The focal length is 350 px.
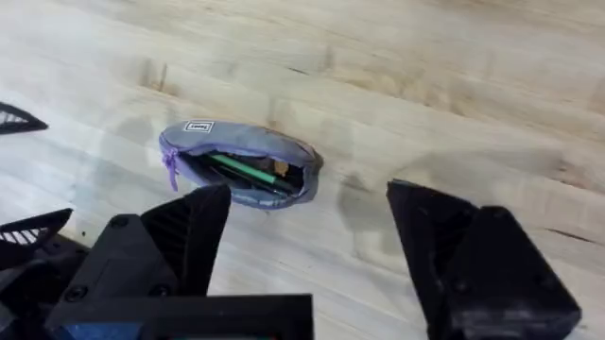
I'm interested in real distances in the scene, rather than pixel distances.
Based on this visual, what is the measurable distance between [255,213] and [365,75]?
25.5cm

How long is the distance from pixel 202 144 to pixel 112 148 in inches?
9.22

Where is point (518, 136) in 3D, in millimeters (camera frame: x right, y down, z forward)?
(264, -36, 431)

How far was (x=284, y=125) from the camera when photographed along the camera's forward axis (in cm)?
50.5

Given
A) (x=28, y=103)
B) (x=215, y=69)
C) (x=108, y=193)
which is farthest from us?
(x=28, y=103)

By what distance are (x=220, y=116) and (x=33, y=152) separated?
1.217 feet

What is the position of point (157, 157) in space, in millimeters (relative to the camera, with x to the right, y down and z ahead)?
(-240, -13, 556)

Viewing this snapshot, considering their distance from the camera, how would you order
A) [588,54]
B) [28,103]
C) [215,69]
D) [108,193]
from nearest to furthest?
[588,54] < [215,69] < [108,193] < [28,103]

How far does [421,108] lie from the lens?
1.506 ft

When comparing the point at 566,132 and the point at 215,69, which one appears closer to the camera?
the point at 566,132

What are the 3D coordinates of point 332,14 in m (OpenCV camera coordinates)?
(0.036, -0.214, 0.489)

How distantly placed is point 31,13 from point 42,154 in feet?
0.84

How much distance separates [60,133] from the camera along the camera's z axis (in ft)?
1.98

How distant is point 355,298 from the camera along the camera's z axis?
1.569ft

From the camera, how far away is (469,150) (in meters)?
0.44

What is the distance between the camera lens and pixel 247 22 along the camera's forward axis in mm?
521

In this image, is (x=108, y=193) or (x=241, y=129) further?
(x=108, y=193)

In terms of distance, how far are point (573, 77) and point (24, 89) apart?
2.819 feet

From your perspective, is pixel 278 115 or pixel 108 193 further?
pixel 108 193

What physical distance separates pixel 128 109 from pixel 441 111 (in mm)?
487

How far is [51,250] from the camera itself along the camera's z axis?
58.2 cm

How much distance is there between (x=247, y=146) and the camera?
0.42 metres

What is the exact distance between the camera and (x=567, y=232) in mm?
417
